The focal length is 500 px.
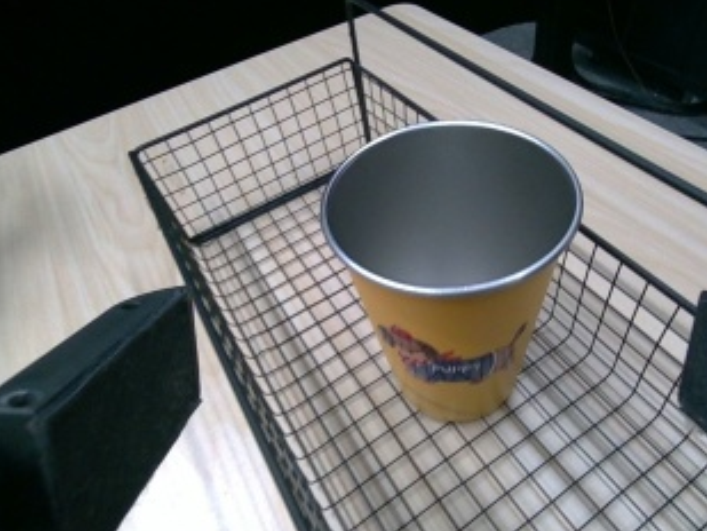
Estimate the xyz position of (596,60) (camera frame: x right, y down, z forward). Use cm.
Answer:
(79.7, -67.3, 157.2)

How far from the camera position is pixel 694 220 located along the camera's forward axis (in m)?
0.281

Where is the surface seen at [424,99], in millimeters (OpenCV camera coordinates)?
(60, -139, 414)

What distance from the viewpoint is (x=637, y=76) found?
4.715 feet

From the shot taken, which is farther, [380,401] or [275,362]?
[275,362]

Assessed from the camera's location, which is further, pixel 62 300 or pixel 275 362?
pixel 62 300

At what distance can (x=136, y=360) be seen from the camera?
0.239ft

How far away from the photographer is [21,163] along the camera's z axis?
17.69 inches

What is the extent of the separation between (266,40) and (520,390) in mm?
913

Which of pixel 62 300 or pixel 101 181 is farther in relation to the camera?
pixel 101 181

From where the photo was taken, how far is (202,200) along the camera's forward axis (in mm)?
372

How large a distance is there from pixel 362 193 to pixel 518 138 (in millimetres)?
61

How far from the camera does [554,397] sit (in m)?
0.227

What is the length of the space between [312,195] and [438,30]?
25.7 cm

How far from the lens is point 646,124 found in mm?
347

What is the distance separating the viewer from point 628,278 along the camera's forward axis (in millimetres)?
263

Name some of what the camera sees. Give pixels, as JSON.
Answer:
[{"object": "black wire basket", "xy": [248, 152]}, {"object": "yellow metal cup", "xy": [454, 275]}]

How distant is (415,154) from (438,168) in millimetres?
12
